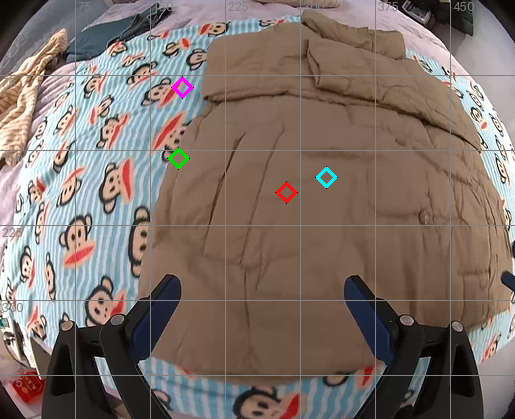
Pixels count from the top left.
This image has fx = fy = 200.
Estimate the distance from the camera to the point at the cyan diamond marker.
about 18.2 centimeters
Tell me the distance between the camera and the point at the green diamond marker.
about 20.8 centimeters
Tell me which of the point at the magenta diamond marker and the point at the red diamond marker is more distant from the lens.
the point at the magenta diamond marker
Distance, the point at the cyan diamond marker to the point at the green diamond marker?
about 15.5 centimeters
